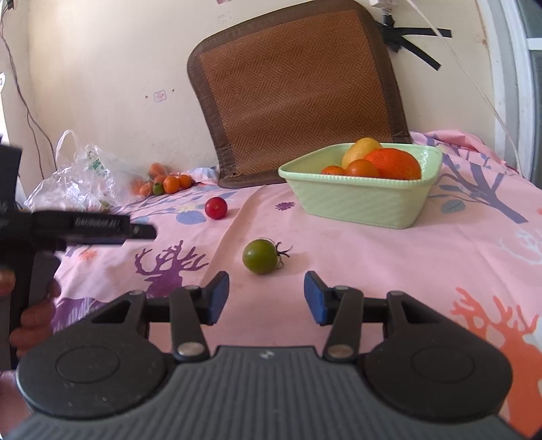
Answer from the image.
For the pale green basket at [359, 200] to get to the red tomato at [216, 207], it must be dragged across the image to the left.
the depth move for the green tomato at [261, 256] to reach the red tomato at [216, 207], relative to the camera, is farther
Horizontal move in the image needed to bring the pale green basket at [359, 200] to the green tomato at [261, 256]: left.
